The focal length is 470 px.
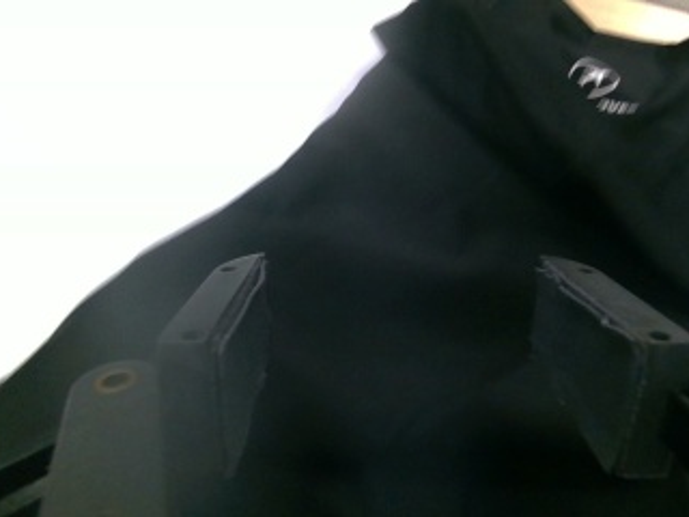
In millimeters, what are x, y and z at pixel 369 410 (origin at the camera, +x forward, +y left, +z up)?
(125, -7, -41)

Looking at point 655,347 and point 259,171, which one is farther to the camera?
point 259,171

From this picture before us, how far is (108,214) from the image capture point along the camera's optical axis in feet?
0.648

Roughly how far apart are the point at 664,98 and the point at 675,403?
0.209 m

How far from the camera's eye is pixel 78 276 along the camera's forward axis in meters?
0.181

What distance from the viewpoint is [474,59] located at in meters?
0.223

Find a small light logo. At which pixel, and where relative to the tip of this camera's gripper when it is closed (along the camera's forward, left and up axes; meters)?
(597, 82), offset (0.112, -0.112, 0.092)

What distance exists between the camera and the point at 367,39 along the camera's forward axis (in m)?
0.264

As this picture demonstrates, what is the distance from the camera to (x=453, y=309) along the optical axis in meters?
0.152

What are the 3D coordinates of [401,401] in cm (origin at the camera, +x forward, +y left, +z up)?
(12.7, -1.6, -3.9)

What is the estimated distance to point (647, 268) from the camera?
166 millimetres

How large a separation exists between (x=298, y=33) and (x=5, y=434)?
23.4 cm

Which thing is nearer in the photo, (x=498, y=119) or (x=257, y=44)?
(x=498, y=119)

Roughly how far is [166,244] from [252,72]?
4.57 inches

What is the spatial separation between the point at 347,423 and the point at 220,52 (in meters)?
0.220

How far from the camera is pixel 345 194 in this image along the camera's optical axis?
7.48 inches

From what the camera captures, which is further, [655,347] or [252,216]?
[252,216]

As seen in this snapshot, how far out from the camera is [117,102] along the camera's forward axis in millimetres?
238
